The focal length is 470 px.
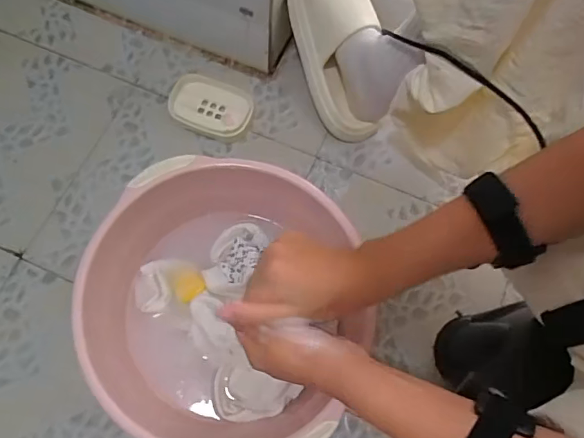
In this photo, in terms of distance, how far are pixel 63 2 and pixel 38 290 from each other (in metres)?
0.461

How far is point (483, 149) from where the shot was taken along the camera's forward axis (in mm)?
504

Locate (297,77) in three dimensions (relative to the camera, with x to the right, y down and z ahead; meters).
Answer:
(0.007, -0.215, 0.716)

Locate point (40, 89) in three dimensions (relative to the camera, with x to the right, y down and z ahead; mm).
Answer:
(-375, -193, 686)

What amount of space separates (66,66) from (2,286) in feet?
1.112

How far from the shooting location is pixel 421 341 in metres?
0.599

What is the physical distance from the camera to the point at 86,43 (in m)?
0.715

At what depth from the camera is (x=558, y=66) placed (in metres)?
0.402

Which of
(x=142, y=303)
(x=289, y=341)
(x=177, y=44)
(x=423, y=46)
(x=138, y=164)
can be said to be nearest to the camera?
(x=289, y=341)

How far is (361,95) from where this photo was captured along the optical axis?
0.644 metres

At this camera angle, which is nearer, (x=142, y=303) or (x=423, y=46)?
(x=423, y=46)

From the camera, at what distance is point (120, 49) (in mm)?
717

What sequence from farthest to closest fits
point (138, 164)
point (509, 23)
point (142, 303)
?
point (138, 164) > point (142, 303) > point (509, 23)

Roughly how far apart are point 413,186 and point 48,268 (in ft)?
1.663

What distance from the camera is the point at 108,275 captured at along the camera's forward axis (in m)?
0.563

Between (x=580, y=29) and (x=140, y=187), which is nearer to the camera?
(x=580, y=29)

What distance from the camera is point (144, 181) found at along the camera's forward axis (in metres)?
0.511

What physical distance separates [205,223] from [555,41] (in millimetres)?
410

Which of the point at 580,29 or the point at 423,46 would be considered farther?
the point at 423,46

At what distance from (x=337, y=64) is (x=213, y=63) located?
202 millimetres

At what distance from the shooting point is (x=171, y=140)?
0.669m

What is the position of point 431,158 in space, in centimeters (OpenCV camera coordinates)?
(17.9, -7.8, 61.3)
